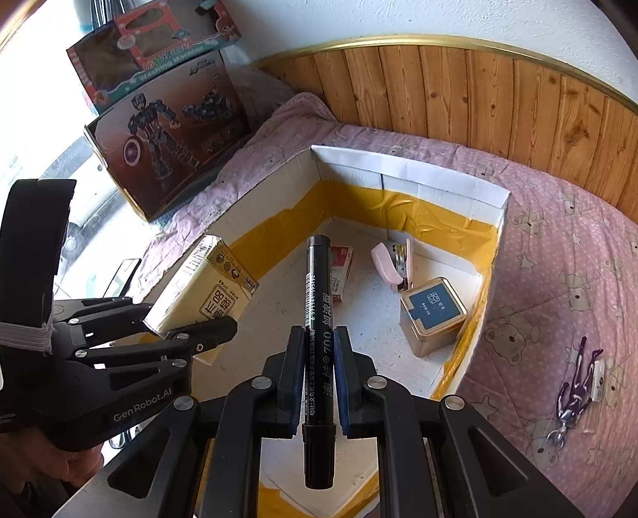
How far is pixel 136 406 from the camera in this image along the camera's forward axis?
0.229 ft

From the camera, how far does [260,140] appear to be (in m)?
0.591

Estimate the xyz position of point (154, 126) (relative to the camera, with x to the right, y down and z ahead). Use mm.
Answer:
(-420, -345, 490)

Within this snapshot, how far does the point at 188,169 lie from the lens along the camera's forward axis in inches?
24.55

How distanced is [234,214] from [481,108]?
0.469 m

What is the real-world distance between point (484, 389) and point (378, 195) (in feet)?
0.746

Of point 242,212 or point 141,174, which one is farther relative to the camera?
point 141,174

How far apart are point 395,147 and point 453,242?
300 millimetres

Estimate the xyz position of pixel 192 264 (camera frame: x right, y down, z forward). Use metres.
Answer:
(-0.081, 0.003, 0.150)

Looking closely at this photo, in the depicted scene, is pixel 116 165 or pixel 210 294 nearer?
pixel 210 294

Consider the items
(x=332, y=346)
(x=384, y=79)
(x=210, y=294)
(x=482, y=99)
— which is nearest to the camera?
(x=332, y=346)

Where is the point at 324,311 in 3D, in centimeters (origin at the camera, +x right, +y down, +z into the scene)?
(0.3, 2.6, 12.3)

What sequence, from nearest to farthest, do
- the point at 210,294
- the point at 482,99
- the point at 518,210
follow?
the point at 210,294 < the point at 518,210 < the point at 482,99

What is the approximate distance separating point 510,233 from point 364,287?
218mm

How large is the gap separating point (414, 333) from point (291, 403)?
151 millimetres

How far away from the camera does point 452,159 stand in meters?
0.401

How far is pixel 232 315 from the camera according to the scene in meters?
0.169

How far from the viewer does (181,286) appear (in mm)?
140

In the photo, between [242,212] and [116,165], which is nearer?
[242,212]

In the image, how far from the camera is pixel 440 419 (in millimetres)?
60

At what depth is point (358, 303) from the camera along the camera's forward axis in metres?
0.269

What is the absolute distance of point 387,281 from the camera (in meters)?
0.263

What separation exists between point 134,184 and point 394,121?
0.649 m
